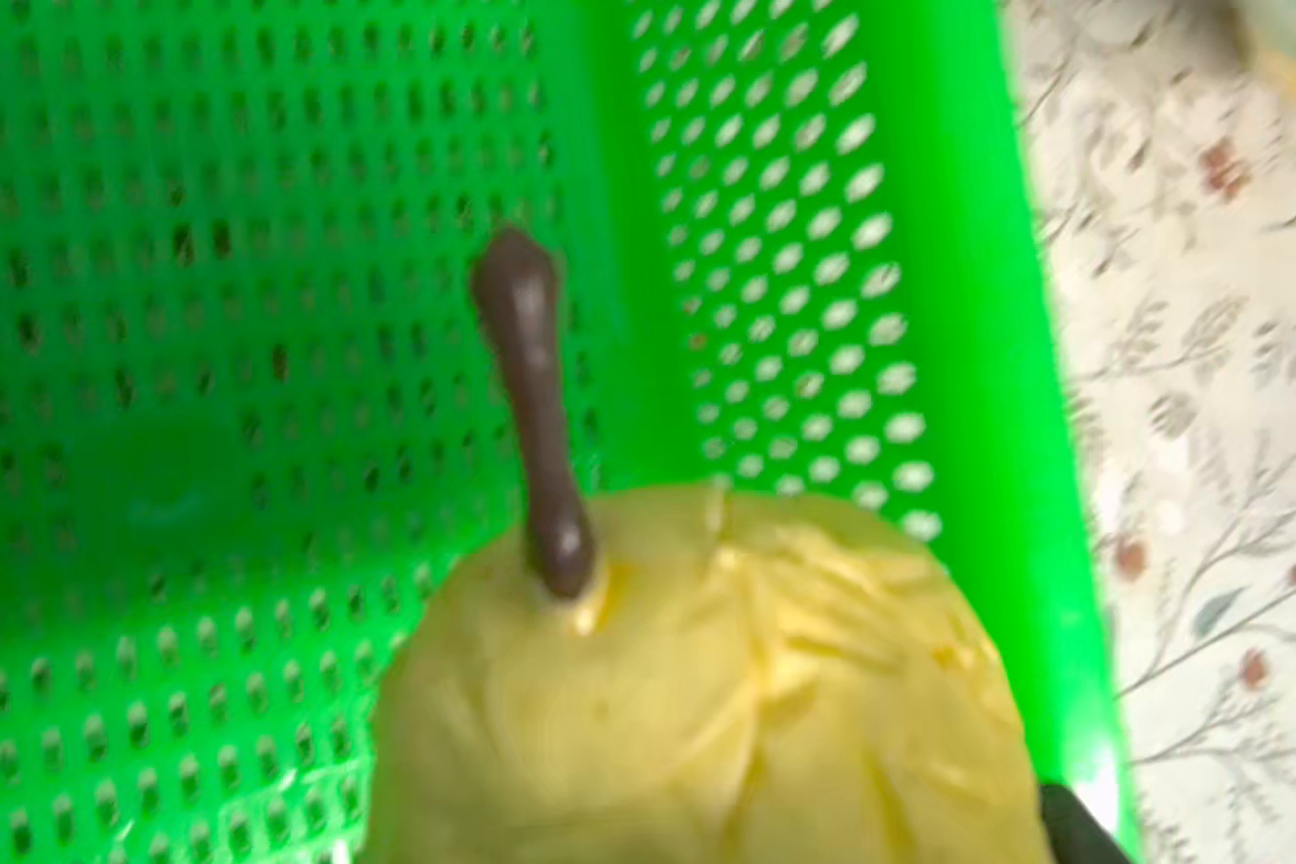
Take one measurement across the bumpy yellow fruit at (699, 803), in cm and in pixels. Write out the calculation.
Real span: about 5.1 cm
Edge pixels: (371, 803), (1036, 803)
Span in the image = 1036 - 371 = 665 px
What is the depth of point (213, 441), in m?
0.17
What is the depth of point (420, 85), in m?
0.19
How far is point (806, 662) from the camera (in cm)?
6.6
